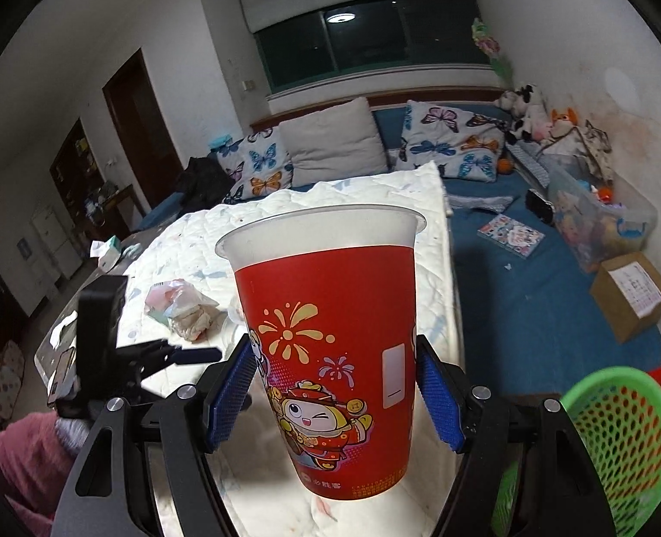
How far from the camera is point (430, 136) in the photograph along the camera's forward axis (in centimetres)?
126.8

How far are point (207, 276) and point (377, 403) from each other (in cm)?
44.2

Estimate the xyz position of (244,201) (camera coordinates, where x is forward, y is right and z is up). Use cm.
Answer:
(166.1, -56.6, 43.9)

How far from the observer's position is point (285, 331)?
8.2 cm

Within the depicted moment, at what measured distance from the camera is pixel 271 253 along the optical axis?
82 mm

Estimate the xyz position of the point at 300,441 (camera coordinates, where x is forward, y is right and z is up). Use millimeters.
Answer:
(87, -12, -67)

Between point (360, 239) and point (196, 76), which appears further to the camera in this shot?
point (196, 76)

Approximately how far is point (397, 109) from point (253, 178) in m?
1.03

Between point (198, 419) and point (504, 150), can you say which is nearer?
point (198, 419)

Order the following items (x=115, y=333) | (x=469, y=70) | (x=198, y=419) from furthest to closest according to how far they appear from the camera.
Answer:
1. (x=469, y=70)
2. (x=115, y=333)
3. (x=198, y=419)

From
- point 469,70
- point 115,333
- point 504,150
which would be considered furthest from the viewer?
point 469,70

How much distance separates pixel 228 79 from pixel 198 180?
860mm

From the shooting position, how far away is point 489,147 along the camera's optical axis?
115.3cm

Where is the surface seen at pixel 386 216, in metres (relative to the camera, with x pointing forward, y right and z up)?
(0.085, 0.018, 0.017)

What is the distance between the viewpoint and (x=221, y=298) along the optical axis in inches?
15.34

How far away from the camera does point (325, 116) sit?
142.3 centimetres

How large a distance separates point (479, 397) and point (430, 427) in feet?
0.49

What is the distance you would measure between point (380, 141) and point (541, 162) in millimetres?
929

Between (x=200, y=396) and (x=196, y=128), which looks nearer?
(x=200, y=396)

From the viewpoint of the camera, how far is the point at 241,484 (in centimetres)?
17.1

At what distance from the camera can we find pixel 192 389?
0.245 ft

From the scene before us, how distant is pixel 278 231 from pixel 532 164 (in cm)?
136.4

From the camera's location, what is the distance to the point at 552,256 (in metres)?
0.64
